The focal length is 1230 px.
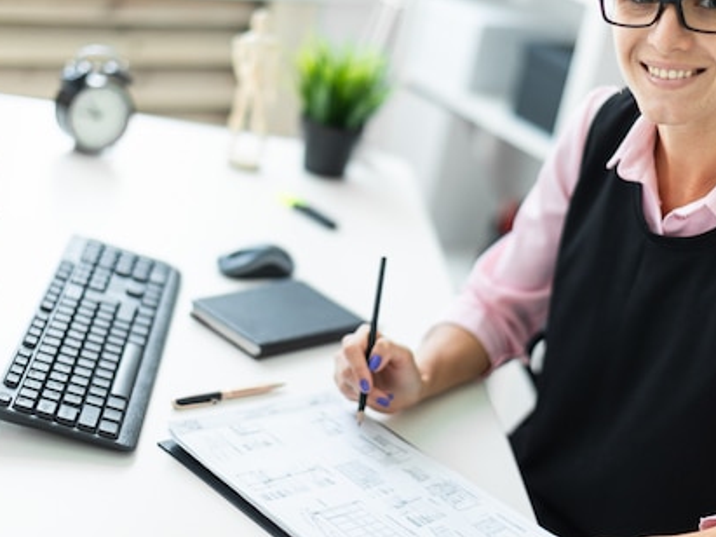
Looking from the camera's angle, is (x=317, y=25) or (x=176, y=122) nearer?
(x=176, y=122)

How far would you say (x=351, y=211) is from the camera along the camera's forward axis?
1982mm

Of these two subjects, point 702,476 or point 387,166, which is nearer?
point 702,476

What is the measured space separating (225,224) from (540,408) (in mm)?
555

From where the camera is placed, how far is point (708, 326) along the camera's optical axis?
136cm

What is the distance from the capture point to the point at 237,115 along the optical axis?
2.06m

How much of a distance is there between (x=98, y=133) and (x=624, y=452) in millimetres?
979

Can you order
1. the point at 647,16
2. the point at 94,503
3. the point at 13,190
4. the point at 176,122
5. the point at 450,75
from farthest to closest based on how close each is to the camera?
1. the point at 450,75
2. the point at 176,122
3. the point at 13,190
4. the point at 647,16
5. the point at 94,503

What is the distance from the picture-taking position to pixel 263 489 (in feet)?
3.90

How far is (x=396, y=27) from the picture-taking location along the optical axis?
7.95 feet

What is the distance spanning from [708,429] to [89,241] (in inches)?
32.4

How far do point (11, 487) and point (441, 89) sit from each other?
167 cm

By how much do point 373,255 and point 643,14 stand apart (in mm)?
622

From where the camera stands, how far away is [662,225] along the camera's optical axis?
1.43m

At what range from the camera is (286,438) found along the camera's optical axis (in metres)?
1.29

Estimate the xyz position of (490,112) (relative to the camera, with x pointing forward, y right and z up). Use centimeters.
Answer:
(253, 27, 32)

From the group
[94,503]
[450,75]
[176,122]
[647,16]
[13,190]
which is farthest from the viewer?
[450,75]

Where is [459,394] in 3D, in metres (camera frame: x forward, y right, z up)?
(1.51, 0.12, -0.16)

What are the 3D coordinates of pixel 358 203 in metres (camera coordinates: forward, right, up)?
(2.02, 0.00, 0.11)

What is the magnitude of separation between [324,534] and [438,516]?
5.1 inches

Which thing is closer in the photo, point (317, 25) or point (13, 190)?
point (13, 190)

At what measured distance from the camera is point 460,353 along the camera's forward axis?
1535 mm

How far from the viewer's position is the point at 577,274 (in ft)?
5.01
